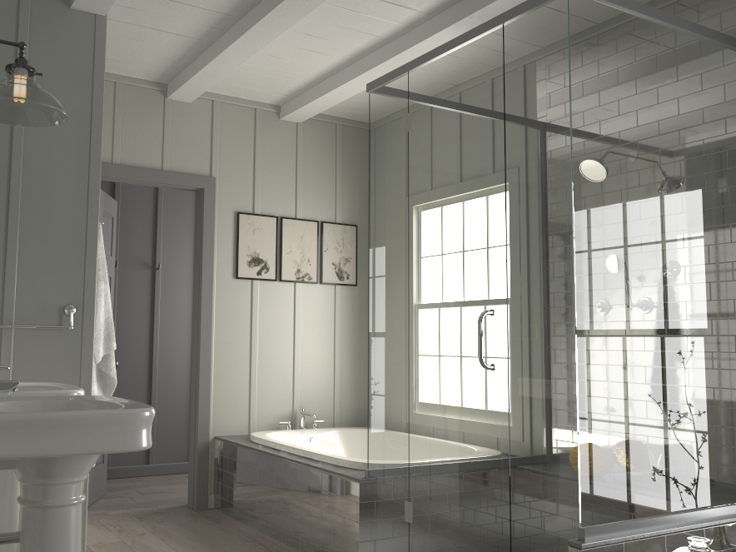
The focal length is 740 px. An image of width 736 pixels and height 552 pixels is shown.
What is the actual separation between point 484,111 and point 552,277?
29.7 inches

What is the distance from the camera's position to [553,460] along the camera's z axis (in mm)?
2581

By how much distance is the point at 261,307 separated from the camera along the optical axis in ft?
16.6

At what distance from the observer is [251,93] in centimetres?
498

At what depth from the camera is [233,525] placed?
4316mm

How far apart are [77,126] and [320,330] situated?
2436 mm

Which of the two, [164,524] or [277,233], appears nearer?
[164,524]

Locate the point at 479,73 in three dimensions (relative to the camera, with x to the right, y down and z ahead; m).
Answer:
(0.44, -0.81, 2.99)

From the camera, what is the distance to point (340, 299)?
542 centimetres

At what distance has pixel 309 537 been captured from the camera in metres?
3.75

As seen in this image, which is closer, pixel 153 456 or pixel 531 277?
pixel 531 277

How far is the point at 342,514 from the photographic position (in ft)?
11.5

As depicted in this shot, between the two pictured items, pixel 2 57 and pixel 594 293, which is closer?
pixel 594 293

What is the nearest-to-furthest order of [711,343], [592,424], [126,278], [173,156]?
[592,424]
[711,343]
[173,156]
[126,278]

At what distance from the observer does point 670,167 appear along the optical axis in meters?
2.90

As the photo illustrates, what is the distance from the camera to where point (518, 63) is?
2.82 m

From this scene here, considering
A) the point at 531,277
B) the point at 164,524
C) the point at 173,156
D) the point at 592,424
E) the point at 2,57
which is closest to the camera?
the point at 592,424

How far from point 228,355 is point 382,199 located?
1944 mm

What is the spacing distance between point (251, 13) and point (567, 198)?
2010 mm

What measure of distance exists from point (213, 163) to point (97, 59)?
1.48 meters

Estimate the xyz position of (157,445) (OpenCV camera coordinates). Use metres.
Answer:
(-1.71, 1.38, 5.87)

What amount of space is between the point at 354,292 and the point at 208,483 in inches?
68.1

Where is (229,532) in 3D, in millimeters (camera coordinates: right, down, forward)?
(-793, 1466, 4158)
